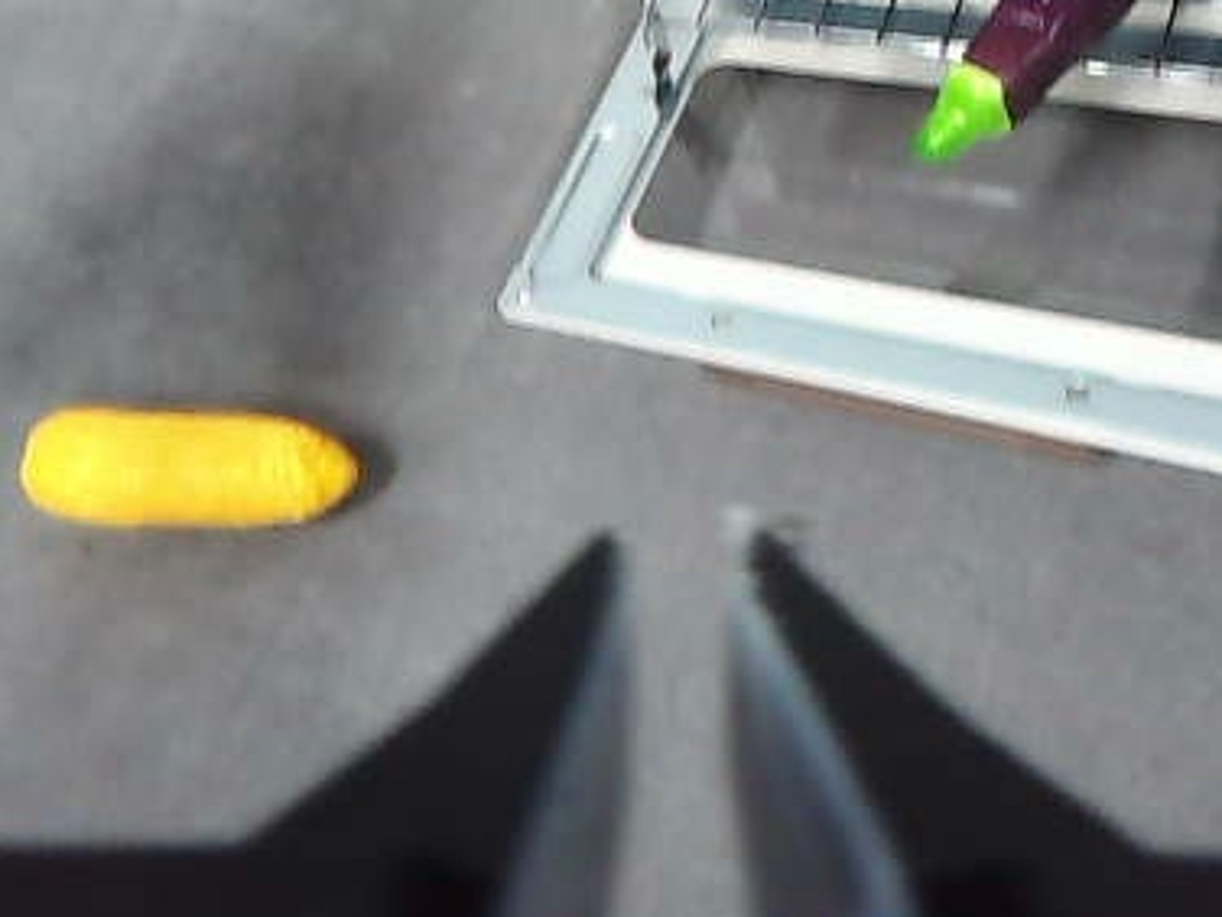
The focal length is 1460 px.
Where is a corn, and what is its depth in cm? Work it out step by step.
Location: (95, 463)
Opposite edges: (21, 466), (359, 466)
Size in the image = 359 - 21 = 338 px
Actual size: about 13.0 cm
Distance from the camera = focal length * actual size / size in the image = 1460 * 13.0 / 338 = 56.2 cm
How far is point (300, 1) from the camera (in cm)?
69.5
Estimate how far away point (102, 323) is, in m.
0.625
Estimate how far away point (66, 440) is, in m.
0.543
